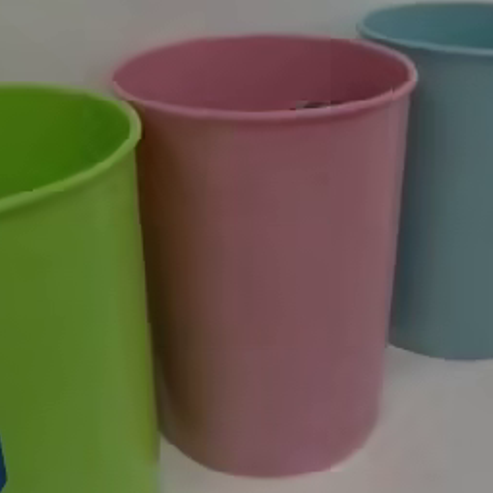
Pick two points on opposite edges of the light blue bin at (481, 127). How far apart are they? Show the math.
Physical size ≈ 26.7 cm
Opposite edges: (481, 4), (481, 356)
Size in the image = 356 - 4 = 352 px
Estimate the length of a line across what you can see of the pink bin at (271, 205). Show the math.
Physical size ≈ 26.9 cm
Opposite edges: (264, 35), (264, 474)
Size in the image = 474 - 35 = 439 px
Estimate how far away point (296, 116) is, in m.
0.34
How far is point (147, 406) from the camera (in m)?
0.37
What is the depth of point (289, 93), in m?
0.49
